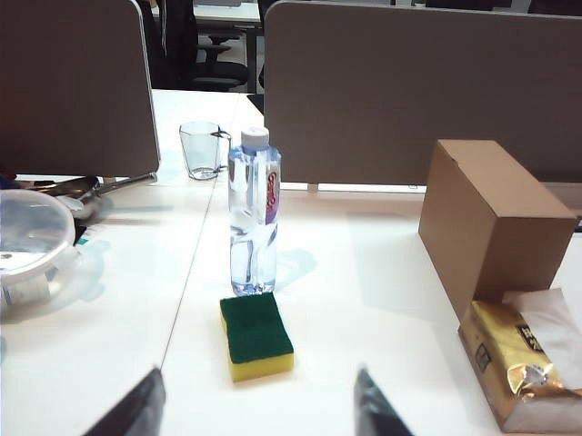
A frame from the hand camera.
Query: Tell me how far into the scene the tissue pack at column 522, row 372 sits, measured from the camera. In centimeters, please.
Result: 41.0
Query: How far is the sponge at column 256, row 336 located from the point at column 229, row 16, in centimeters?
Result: 351.1
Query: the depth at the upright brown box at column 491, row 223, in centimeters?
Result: 46.0
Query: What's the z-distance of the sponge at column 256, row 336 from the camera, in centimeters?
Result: 47.3
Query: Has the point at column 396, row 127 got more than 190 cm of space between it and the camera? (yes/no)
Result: No
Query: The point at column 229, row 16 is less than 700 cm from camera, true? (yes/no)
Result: Yes
